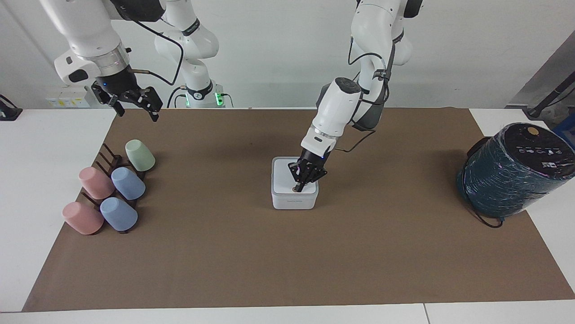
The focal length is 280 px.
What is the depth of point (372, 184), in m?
1.020
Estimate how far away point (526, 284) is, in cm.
83.6
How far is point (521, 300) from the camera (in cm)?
81.0
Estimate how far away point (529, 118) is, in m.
1.254
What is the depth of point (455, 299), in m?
0.804
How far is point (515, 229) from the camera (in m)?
0.937
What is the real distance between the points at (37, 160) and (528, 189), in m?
1.667
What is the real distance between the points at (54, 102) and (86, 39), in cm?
183.6
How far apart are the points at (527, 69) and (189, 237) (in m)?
2.387
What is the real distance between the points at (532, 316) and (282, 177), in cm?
81.8
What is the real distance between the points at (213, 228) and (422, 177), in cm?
78.3
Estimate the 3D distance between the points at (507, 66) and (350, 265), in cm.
192.7
